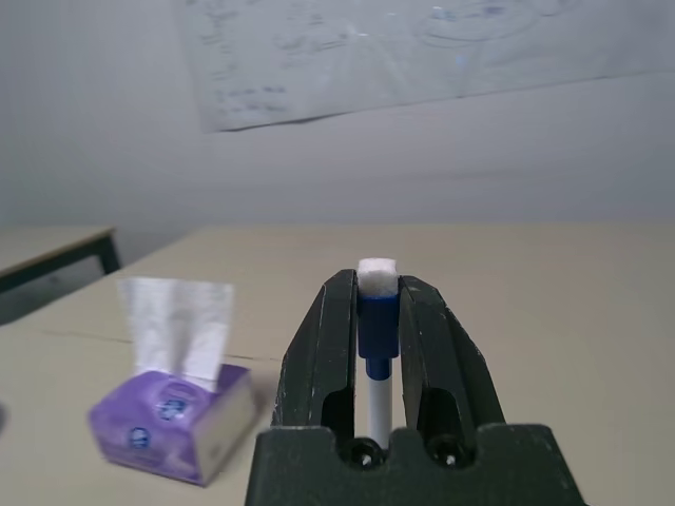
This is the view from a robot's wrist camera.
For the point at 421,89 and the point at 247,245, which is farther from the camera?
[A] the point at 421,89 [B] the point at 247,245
A
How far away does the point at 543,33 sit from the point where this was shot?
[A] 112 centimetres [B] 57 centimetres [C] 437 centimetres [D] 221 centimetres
A
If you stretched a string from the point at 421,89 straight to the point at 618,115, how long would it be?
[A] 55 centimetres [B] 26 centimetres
A
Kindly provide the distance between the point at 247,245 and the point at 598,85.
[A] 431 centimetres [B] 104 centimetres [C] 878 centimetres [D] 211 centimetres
B
